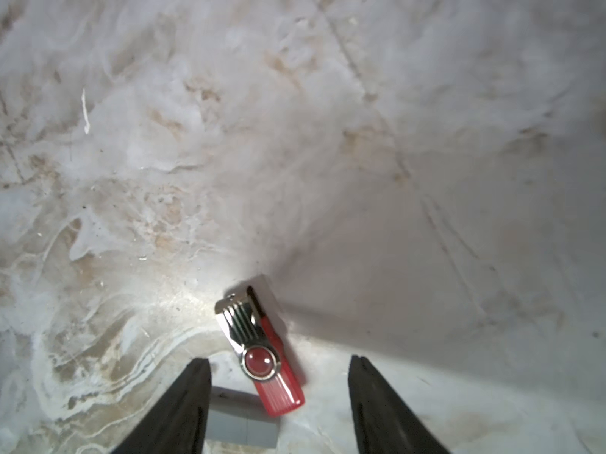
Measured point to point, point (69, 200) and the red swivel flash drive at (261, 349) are 11.4 cm apart.
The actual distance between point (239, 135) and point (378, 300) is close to 8.7 cm.
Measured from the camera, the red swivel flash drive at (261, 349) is 10.7 cm away.
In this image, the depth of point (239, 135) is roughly 10.4 cm.
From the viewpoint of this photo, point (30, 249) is 12.1 cm away.
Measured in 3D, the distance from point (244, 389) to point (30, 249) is 13.1 cm.
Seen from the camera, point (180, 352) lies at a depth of 12.3 cm.
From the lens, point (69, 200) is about 11.5 cm away.
